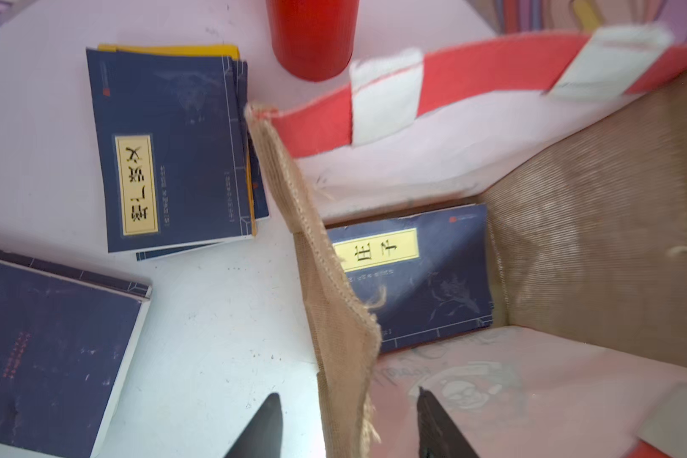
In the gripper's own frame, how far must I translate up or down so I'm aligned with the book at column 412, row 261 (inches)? 2.7 down
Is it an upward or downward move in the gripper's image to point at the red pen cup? up
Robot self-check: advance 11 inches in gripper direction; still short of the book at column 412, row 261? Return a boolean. false
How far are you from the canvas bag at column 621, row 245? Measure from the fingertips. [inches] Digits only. 9.4
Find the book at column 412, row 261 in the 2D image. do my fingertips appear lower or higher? lower
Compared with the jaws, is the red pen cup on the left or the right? left
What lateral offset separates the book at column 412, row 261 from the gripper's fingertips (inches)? 2.9 right
